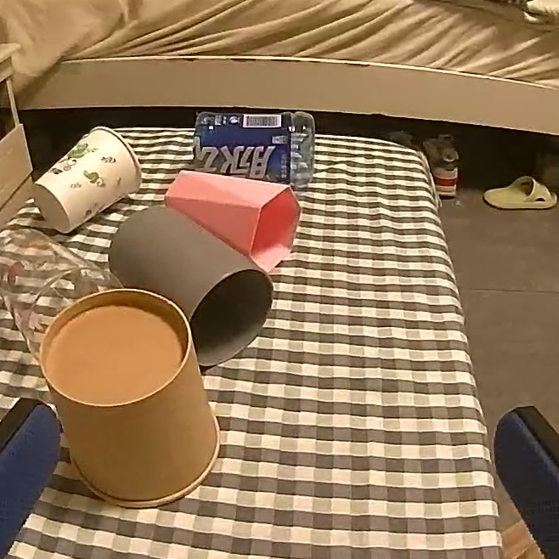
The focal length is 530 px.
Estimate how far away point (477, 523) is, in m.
0.242
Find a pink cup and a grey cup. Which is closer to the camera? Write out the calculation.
Pink cup: at (237, 211), depth ≈ 37.7 cm
Grey cup: at (194, 279), depth ≈ 30.0 cm
Compare the depths: 30.0 < 37.7
Closer: grey cup
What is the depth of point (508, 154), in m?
1.621
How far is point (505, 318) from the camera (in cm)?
109.3
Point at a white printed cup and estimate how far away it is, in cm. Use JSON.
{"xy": [86, 178], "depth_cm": 41.7}
